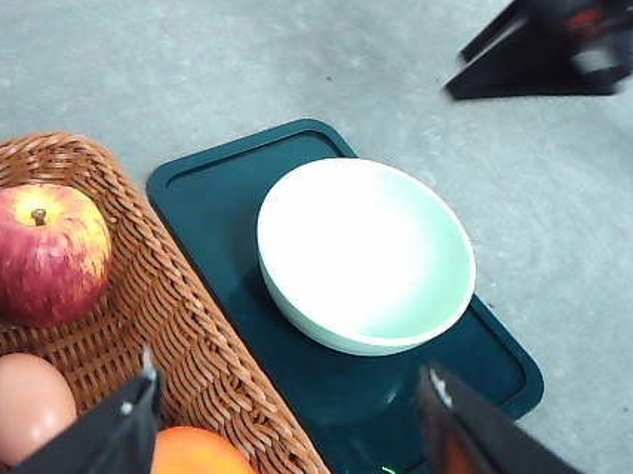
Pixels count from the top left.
Input: Looking at this photo, would you say the spot at pixel 273,54 is nearer to the camera than the spot at pixel 248,299?
1: No 2: Yes
Output: 1
Input: the depth at the spot at pixel 140,442?
1: 10.9 cm 2: 22.4 cm
Output: 1
Input: Give me the range from the camera to the spot at pixel 285,8.
1: 140.4 cm 2: 64.1 cm 3: 13.4 cm 4: 29.3 cm
Output: 2
Input: How far would I have to move to get from the spot at pixel 272,233 to the spot at pixel 460,212 in a straight line?
1: 8.9 cm 2: 18.5 cm 3: 4.3 cm
Output: 2
Input: How far is the spot at pixel 272,233 from me, looking through this camera?
1: 29.3 cm 2: 41.9 cm
Output: 2
Input: Would you say the spot at pixel 460,212 is behind the spot at pixel 154,353, depth-wise, from the camera's view?
1: Yes 2: No
Output: 1
Input: From the spot at pixel 140,442, how far is the spot at pixel 273,54?
1: 96.7 cm 2: 178.1 cm 3: 52.5 cm
Output: 3
